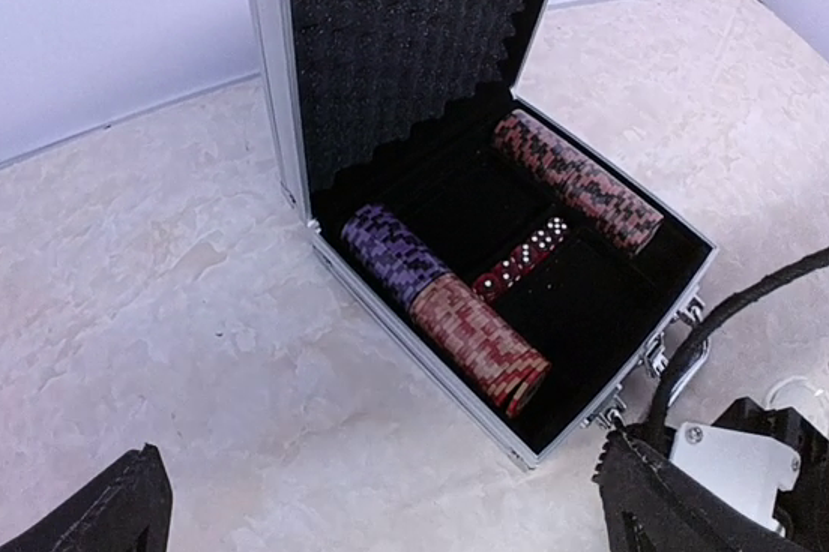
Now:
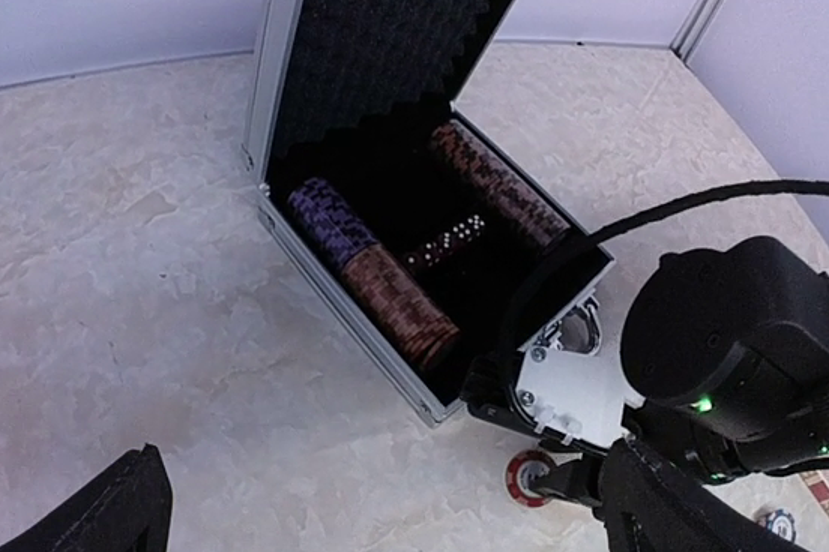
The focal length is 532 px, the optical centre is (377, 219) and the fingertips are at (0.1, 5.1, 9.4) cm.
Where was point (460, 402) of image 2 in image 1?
[554, 446]
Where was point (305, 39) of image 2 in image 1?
[318, 61]
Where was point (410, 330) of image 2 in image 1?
[492, 372]
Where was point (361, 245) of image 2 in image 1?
[427, 278]
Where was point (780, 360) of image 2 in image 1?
out of view
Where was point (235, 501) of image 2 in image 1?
out of view
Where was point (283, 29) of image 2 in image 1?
[279, 56]
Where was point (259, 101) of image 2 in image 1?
[282, 135]
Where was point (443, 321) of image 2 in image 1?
[529, 357]
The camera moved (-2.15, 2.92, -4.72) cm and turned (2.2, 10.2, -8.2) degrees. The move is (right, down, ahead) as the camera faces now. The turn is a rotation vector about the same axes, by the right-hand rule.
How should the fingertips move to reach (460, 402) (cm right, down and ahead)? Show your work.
Same point in image 1: (554, 446)
Lens distortion: too large to triangulate
Depth ≈ 31.7 cm
Right of the camera ≈ 5.2 cm
Down from the camera ≈ 11.5 cm
Offset = (right, down, depth) - fingertips = (5.2, 11.5, 31.7) - (0.1, 5.1, 9.4) = (5.1, 6.4, 22.3) cm
Is that point where the fingertips would close? no
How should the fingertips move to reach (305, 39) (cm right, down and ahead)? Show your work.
Same point in image 1: (318, 61)
Lens distortion: small
With the camera's turn undone = (318, 61) rotated by (-2.2, -10.2, 8.2) degrees = (243, 64)
Shift in x = 243 - 305 = -62 px
Pixels from centre = 243 - 377 = -134 px
Depth = (focal length * move right - pixels from centre * move ahead) / shift = (532 * (-2.15) - (-134) * (-4.72)) / (-62) = (-1143.8 - 632.48) / (-62) = -1776.28 / (-62) = 28.6 cm
Right of the camera ≈ -4.0 cm
Down from the camera ≈ -10.1 cm
Offset = (right, down, depth) - fingertips = (-4.0, -10.1, 28.6) - (0.1, 5.1, 9.4) = (-4.1, -15.2, 19.2) cm
Is that point where the fingertips would close? no
